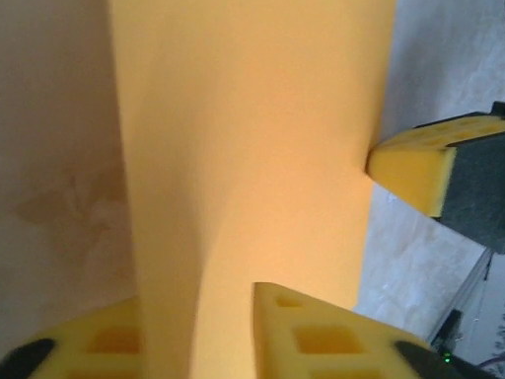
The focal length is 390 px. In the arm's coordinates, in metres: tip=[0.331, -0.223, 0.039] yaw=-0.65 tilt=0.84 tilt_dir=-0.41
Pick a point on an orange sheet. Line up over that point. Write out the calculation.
Orange sheet: at (253, 23)
Spot straight below the gripper: (159, 264)
Offset right in the image: about 0.037 m
Offset up in the image: about 0.066 m
Image right, in the arm's axes = (cos(yaw), sin(yaw)) = (cos(-0.65), sin(-0.65)) = (0.796, -0.605)
Image up, in the arm's axes = (-sin(yaw), cos(yaw)) = (0.605, 0.796)
Move = offset right * image right + offset up * image up = 0.037 * (0.796, -0.605) + 0.066 * (0.605, 0.796) = (0.069, 0.030) m
Goal = tip + move = (0.331, -0.223) + (0.069, 0.030) = (0.400, -0.193) m
Length of the move = sqrt(0.069^2 + 0.030^2) = 0.075 m
Lined up to begin with (within 0.02 m)? 0.075 >= 0.02, so no
